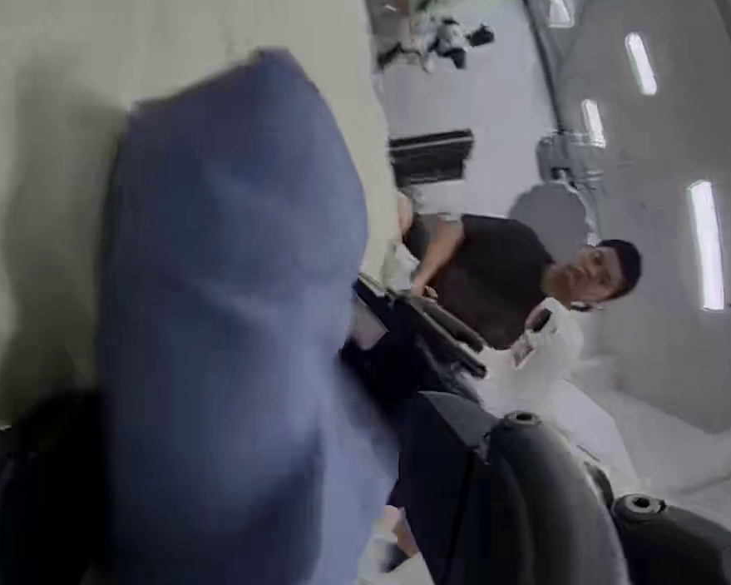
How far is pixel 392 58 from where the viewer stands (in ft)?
13.506

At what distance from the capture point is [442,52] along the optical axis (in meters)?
3.873

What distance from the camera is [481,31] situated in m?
3.893

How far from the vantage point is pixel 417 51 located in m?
3.918

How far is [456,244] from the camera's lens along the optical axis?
4.723 feet

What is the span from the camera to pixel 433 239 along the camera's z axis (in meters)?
1.383

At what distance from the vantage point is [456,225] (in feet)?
4.761
